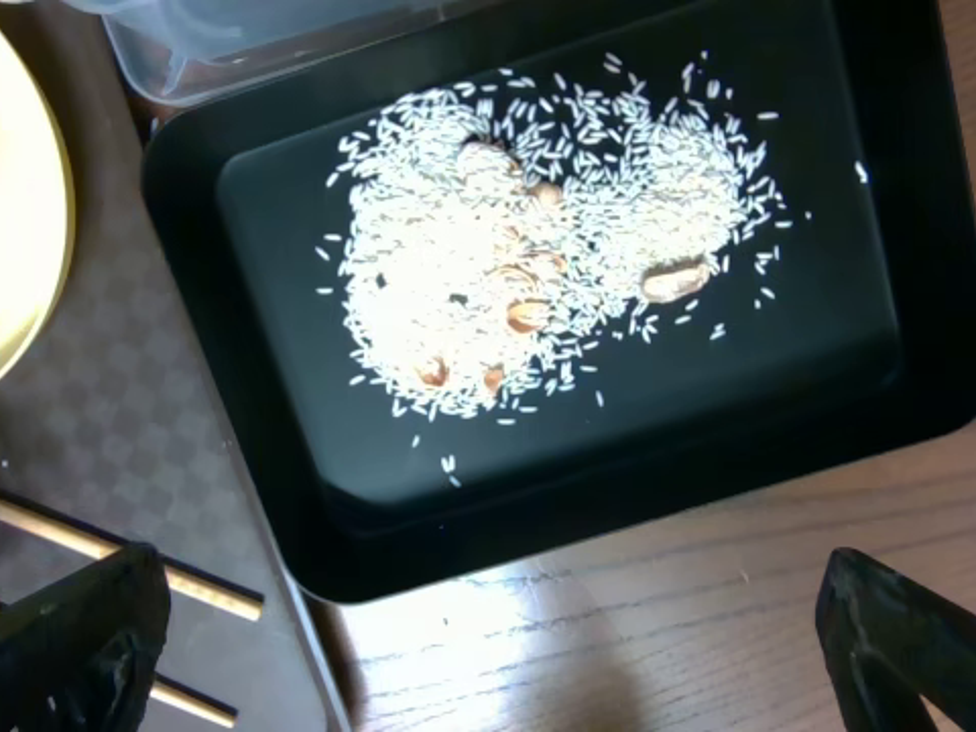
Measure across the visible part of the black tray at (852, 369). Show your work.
Physical span ≈ 27.4 cm
Opposite edges: (212, 368), (960, 150)
Apparent span = √((960 − 212)² + (368 − 150)²) = 779 px
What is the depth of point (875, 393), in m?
0.27
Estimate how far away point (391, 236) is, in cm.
26.2
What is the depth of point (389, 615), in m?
0.29
